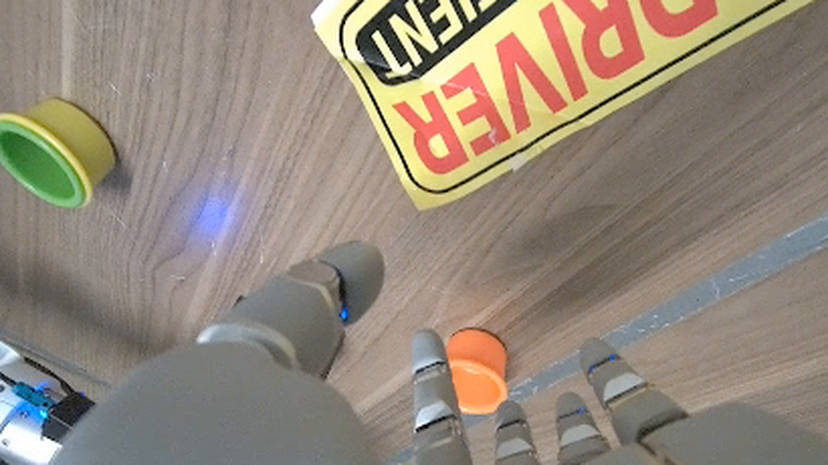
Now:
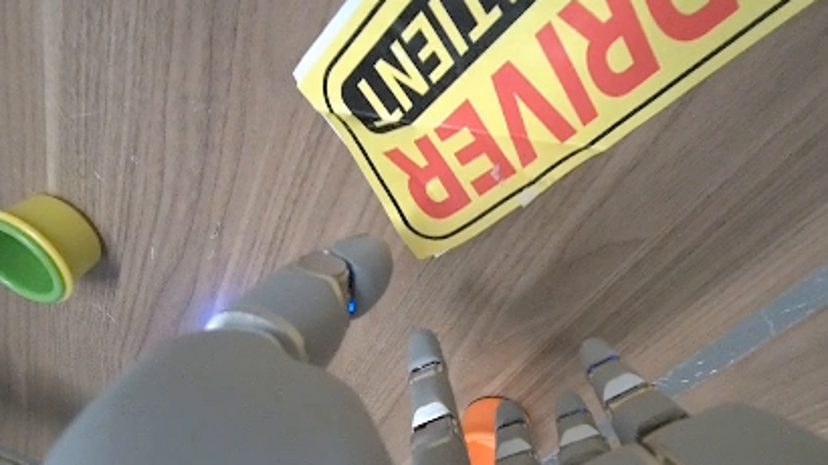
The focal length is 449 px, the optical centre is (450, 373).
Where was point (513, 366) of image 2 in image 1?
[497, 304]
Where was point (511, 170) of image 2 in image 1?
[507, 135]
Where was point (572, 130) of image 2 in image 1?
[564, 103]
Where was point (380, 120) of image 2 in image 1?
[391, 71]
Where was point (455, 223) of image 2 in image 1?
[453, 179]
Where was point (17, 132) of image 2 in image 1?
[31, 34]
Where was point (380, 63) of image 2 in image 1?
[394, 18]
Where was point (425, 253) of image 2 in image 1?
[424, 205]
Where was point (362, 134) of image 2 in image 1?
[373, 84]
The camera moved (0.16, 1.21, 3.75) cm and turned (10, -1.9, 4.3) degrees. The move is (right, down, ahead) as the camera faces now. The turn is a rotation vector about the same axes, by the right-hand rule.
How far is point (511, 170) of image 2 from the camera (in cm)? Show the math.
Match in image 1: (507, 135)
Lens distortion: small, but non-square pixels can throw off triangulation
Depth by eye ≈ 19.7 cm
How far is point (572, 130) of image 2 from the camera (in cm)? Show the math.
Match in image 1: (564, 103)
Lens distortion: small, but non-square pixels can throw off triangulation
Depth by eye ≈ 19.4 cm
